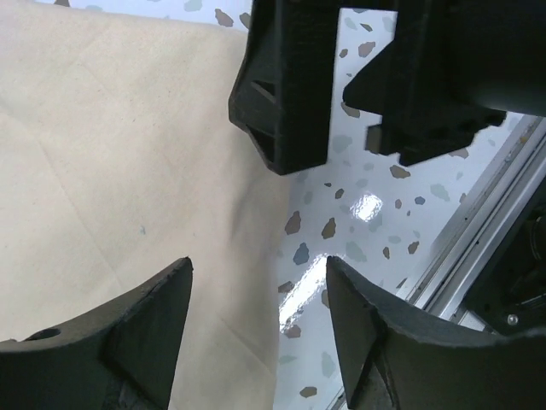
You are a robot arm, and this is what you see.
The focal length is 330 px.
Of the two, the point at 112,319 and the point at 359,94, which is closest to the camera? Answer in a sentence. The point at 112,319 is closer.
please estimate depth for the point at 60,192
Use mm. Tell me briefly. Somewhere near 194 mm.
What distance separates the point at 496,132 from the camera in mm? Tell me briefly. About 312 mm.
Which is closer to where the photo was taken from, the point at 276,159 or the point at 496,234? Tell me briefly. The point at 276,159, by the look of it.
What is the direct line distance between the point at 112,319 and the point at 123,232 in mm? Tell me briefly. Somewhere around 128 mm.
Q: distance between the point at 496,234 and the point at 276,159 in mm? Tell me briefly. Roughly 274 mm.
i need the depth for the point at 123,232
Use mm. Tell me briefly. Roughly 199 mm.
